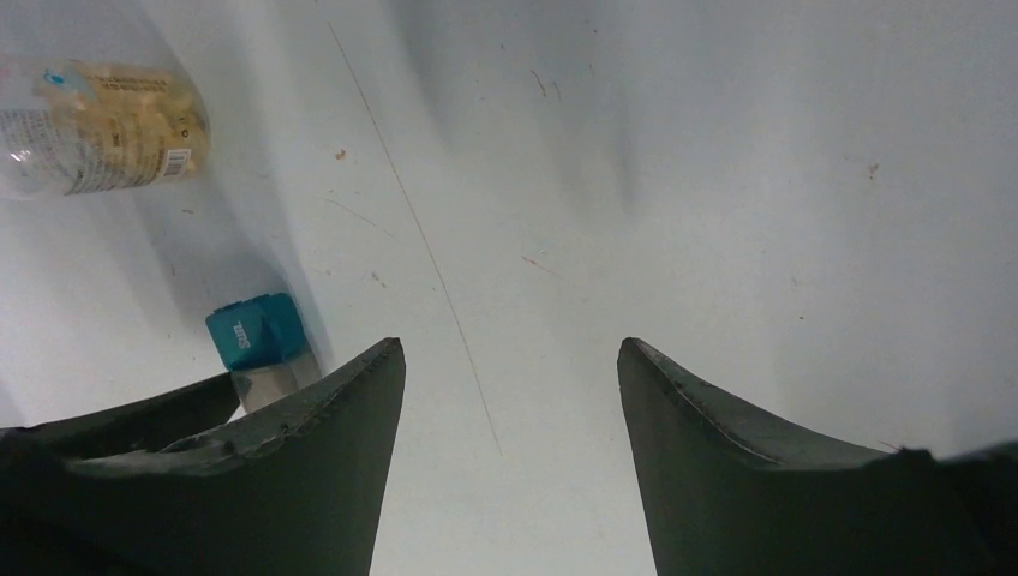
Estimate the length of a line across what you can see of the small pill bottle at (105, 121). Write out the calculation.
Real size ≈ 4.9 cm
Endpoints: (105, 63), (105, 190)
Apparent size = 190 − 63 = 127 px
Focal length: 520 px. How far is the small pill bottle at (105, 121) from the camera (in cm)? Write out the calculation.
Distance = focal length × real size ÷ apparent size = 520 × 4.9 ÷ 127 = 20.1 cm
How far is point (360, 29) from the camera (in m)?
0.192
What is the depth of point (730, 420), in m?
0.086
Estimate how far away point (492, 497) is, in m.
0.238
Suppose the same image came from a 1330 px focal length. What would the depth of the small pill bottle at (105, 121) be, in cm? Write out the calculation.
Distance = focal length × real size ÷ apparent size = 1330 × 4.9 ÷ 127 = 51.3 cm
